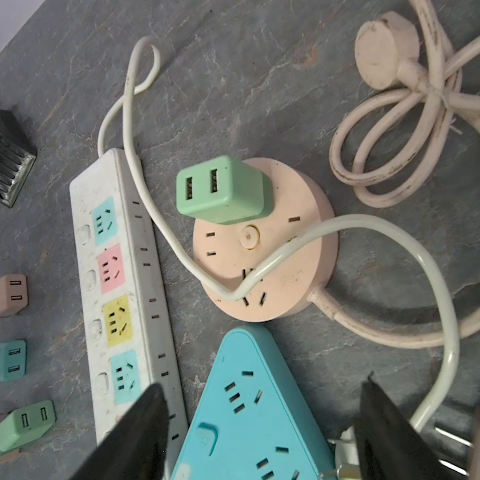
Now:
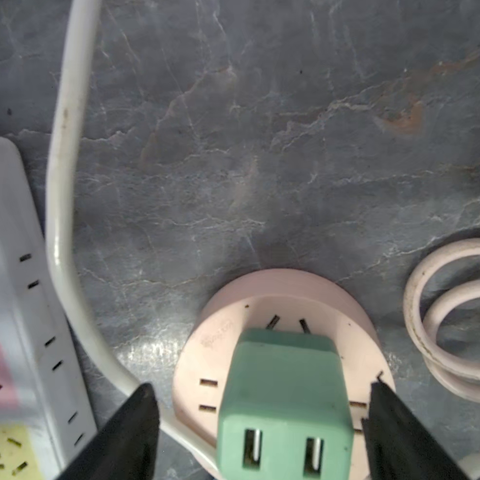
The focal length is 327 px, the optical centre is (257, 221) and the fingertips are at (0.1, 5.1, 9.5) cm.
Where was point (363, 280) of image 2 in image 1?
[309, 160]
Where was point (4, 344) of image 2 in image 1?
[121, 243]
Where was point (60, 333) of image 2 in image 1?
[150, 247]
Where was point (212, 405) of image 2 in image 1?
[213, 248]
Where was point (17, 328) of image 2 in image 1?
[127, 233]
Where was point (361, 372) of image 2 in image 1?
[291, 195]
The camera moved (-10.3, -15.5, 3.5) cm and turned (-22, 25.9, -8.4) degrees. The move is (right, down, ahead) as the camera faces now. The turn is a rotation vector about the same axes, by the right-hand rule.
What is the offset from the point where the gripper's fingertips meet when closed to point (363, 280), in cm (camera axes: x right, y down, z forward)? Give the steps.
In image 1: (309, 160)
Lens distortion: small
With the camera's turn undone = (309, 160) rotated by (22, -25.9, 8.4) degrees = (174, 5)
Disparity in y = 5 - 280 = -275 px
Pixels from centre = 5 - 221 = -216 px
Depth = (focal length × move down - pixels from centre × move ahead) / disparity = (327 × (-15.5) - (-216) × 3.5) / (-275) = (-5068.5 - (-756)) / (-275) = -4312.5 / (-275) = 15.7 cm
Right of the camera ≈ 5.1 cm
Down from the camera ≈ 2.6 cm
Offset = (right, down, depth) - fingertips = (5.1, 2.6, 15.7) - (0.1, 5.1, 9.5) = (5.0, -2.5, 6.2) cm
Is that point where the fingertips would close? no
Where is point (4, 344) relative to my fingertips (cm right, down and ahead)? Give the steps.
In image 1: (121, 243)
Lens distortion: small
With the camera's turn undone = (121, 243) rotated by (22, -25.9, 8.4) degrees = (-128, 47)
Disparity in y = 47 - 344 = -297 px
Pixels from centre = 47 - 221 = -174 px
Depth = (focal length × move down - pixels from centre × move ahead) / disparity = (327 × (-15.5) - (-174) × 3.5) / (-297) = (-5068.5 - (-609)) / (-297) = -4459.5 / (-297) = 15.0 cm
Right of the camera ≈ -11.6 cm
Down from the camera ≈ 5.3 cm
Offset = (right, down, depth) - fingertips = (-11.6, 5.3, 15.0) - (0.1, 5.1, 9.5) = (-11.7, 0.2, 5.5) cm
Is that point where the fingertips would close? no
